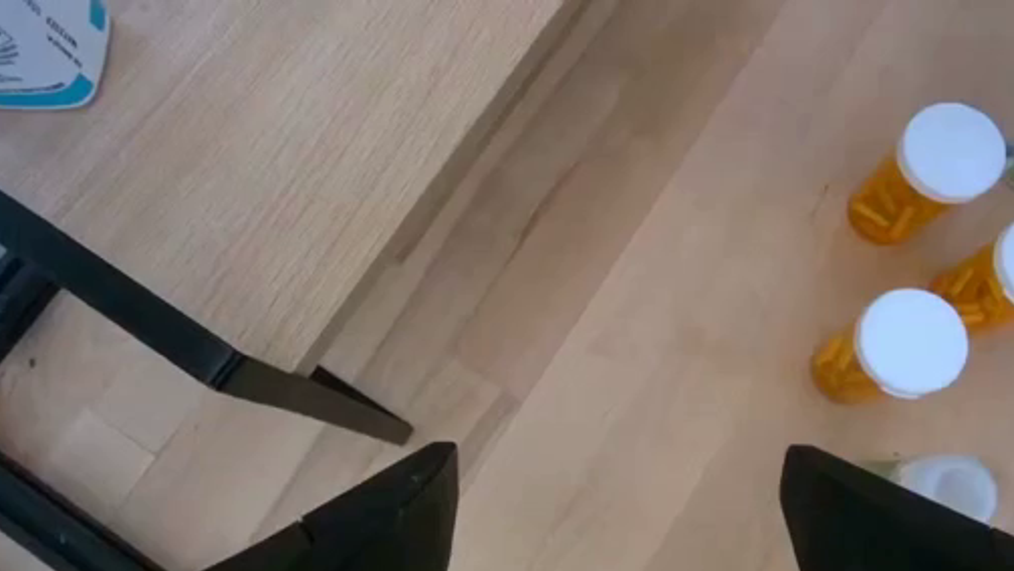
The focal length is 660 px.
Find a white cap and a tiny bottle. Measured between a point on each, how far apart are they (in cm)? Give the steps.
White cap: pixel (910, 331), depth ≈ 26.2 cm
Tiny bottle: pixel (942, 170), depth ≈ 27.4 cm
Gap in the image plane ≈ 7.2 cm
Depth gap = 27.4 − 26.2 = 1.2 cm
Total distance = √(gap in the image plane² + depth gap²) = √(7.2² + 1.2²) = 7.3 cm
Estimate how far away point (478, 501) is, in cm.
31.1
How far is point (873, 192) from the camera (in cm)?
32.4
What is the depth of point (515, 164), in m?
0.344
